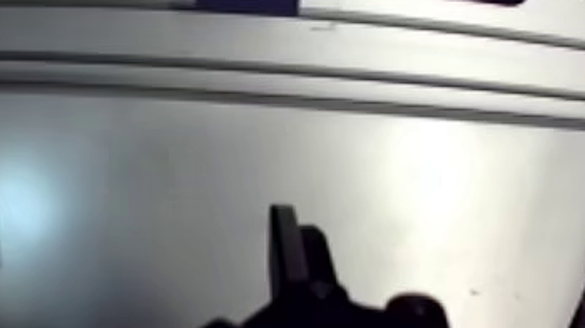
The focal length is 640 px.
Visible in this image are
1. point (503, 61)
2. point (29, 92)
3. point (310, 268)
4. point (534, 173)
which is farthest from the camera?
point (534, 173)

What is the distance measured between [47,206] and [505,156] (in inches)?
17.09

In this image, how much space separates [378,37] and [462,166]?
0.480 ft

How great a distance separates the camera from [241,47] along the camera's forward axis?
0.532m

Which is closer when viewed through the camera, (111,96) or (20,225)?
(111,96)

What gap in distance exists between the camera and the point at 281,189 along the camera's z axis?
581 millimetres

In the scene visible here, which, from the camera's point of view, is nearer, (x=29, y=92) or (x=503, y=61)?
(x=29, y=92)

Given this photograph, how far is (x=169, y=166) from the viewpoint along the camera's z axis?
1.851 ft

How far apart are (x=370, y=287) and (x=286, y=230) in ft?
1.646

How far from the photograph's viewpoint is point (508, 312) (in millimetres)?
665

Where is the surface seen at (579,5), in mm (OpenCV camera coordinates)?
(267, -142, 537)

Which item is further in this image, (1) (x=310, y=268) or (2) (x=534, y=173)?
(2) (x=534, y=173)

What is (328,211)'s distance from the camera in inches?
23.45

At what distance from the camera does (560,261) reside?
642mm

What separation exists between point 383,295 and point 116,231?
0.273m

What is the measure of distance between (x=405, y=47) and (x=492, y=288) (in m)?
0.279

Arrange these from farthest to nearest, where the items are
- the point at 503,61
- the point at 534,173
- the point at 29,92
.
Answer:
the point at 534,173 → the point at 503,61 → the point at 29,92

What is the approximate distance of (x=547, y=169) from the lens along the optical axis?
23.38 inches

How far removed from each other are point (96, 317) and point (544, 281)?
478mm

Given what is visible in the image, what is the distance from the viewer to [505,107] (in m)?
0.575

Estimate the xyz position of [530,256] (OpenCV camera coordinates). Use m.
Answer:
(0.251, 0.097, 0.636)

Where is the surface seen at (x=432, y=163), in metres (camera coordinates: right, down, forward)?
(0.129, 0.000, 0.582)

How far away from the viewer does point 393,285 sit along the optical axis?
636 millimetres
